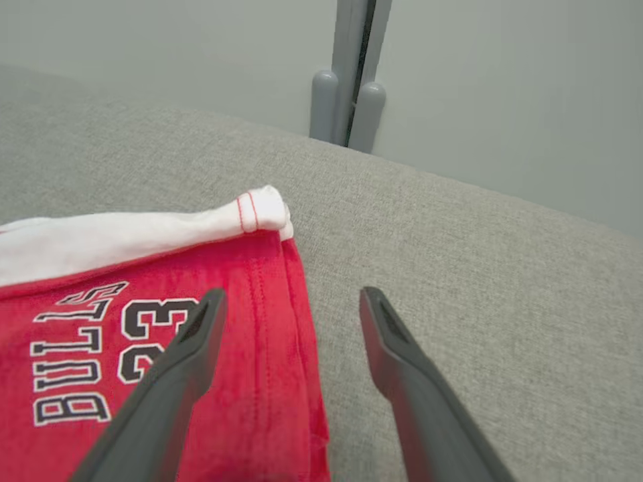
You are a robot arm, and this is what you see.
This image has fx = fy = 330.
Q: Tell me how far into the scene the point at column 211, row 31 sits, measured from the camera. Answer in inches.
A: About 19.0 inches
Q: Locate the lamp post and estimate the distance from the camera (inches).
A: The camera can't see the lamp post from here.
